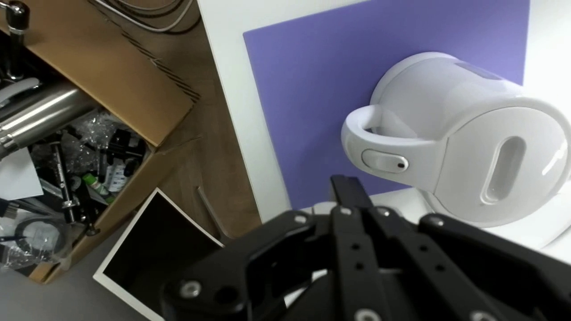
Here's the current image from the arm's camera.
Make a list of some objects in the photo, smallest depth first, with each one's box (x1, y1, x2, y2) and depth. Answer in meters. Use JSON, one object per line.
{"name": "white electric kettle", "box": [342, 52, 571, 227], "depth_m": 0.255}
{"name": "purple mat", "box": [244, 0, 530, 208], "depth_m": 0.410}
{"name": "silver metal cylinder", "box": [0, 82, 97, 160], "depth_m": 0.655}
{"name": "cardboard box", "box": [21, 0, 194, 283], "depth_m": 0.726}
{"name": "white paper", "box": [0, 148, 43, 200], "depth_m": 0.757}
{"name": "clear plastic bag", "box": [71, 111, 132, 149], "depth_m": 0.799}
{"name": "clear plastic bag", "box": [0, 212, 72, 270], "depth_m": 0.804}
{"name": "clear plastic bag", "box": [31, 135, 97, 175], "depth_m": 0.851}
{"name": "black board with white border", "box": [93, 188, 223, 321], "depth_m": 1.063}

